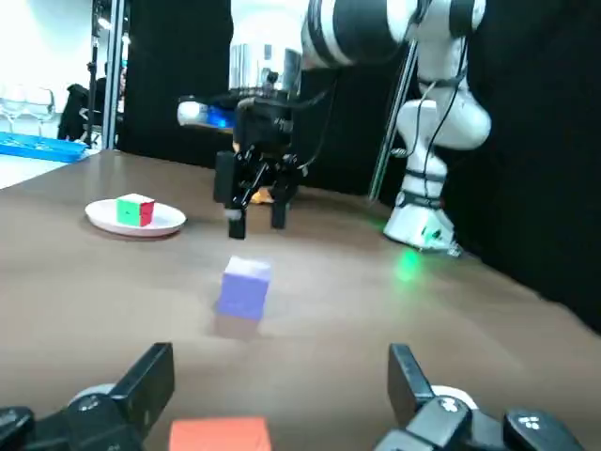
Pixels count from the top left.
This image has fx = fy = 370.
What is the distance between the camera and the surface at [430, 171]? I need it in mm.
The surface at [430, 171] sits 991 mm from the camera.
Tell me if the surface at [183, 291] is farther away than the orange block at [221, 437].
yep
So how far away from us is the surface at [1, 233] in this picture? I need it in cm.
The range from the camera to the surface at [1, 233] is 56.2 cm.
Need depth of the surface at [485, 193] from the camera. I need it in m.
The surface at [485, 193] sits 1.034 m from the camera.
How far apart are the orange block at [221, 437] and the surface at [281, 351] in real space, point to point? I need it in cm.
In the real scene, the orange block at [221, 437] and the surface at [281, 351] are separated by 20.5 cm, point to point.
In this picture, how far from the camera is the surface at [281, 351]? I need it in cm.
From where the picture was taken, the surface at [281, 351] is about 43.3 cm away.
